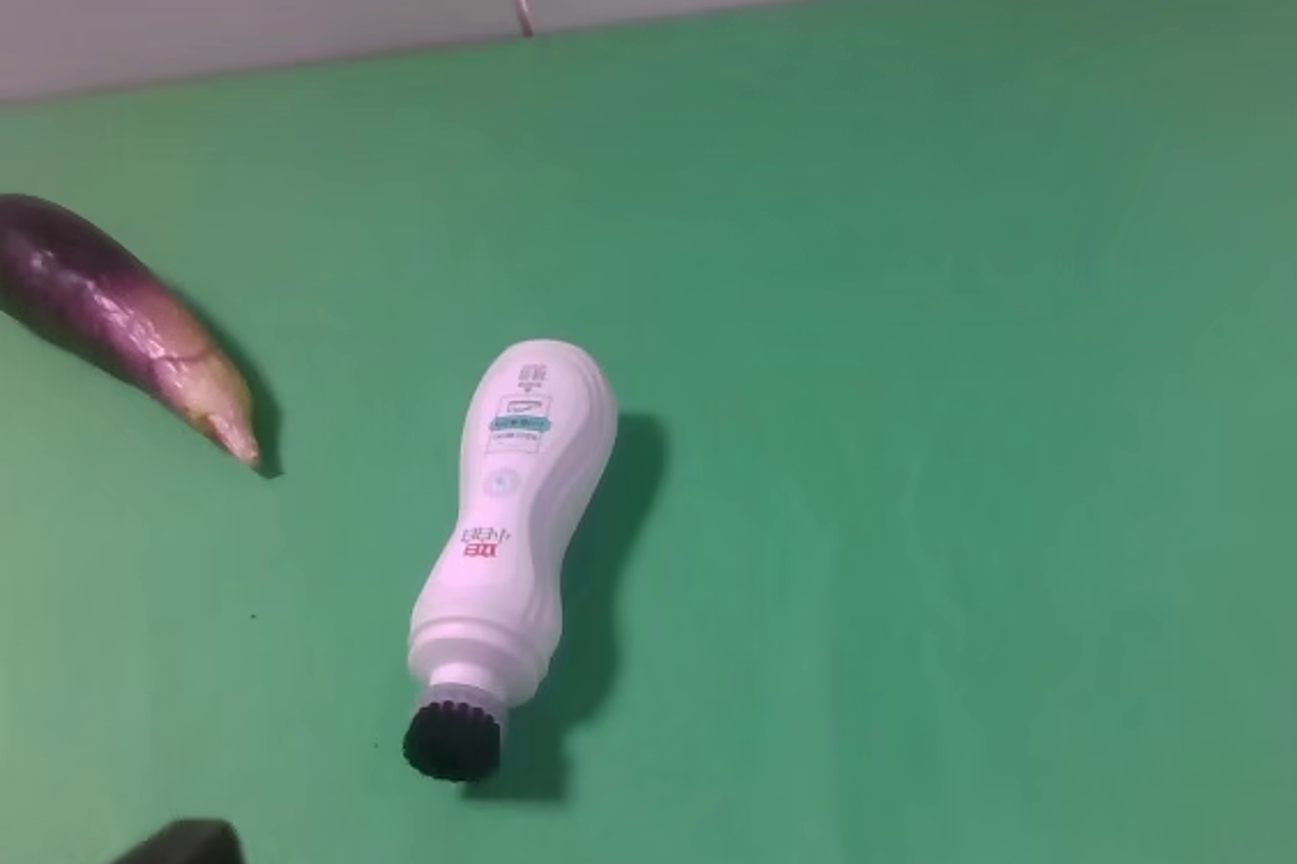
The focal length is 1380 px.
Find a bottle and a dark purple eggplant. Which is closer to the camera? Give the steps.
Bottle: pixel (540, 422), depth ≈ 43.2 cm
Dark purple eggplant: pixel (74, 284), depth ≈ 49.0 cm
Comparison: 43.2 < 49.0
Closer: bottle
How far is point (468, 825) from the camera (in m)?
0.391
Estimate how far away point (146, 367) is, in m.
0.486
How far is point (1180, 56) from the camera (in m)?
0.582
